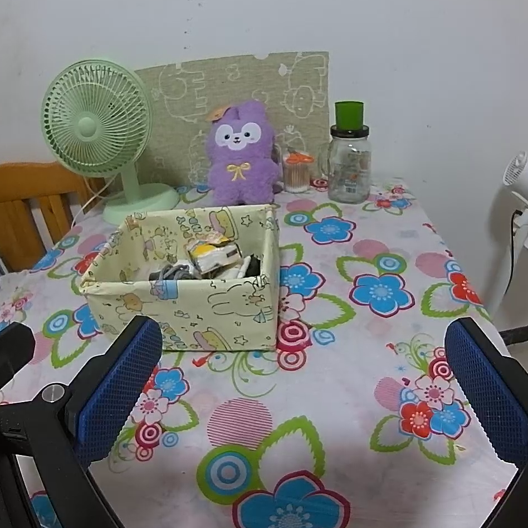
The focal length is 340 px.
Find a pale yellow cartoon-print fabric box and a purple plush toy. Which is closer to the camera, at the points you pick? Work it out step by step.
Pale yellow cartoon-print fabric box: at (189, 303), depth ≈ 30.2 cm
Purple plush toy: at (244, 158), depth ≈ 63.8 cm
Depths: 30.2 < 63.8
Answer: pale yellow cartoon-print fabric box
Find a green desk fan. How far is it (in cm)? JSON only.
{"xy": [99, 130], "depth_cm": 49.1}
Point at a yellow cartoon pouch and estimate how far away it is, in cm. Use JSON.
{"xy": [214, 255], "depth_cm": 36.1}
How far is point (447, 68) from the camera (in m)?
0.674
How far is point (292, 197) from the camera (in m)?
0.689
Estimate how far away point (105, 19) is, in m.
0.588
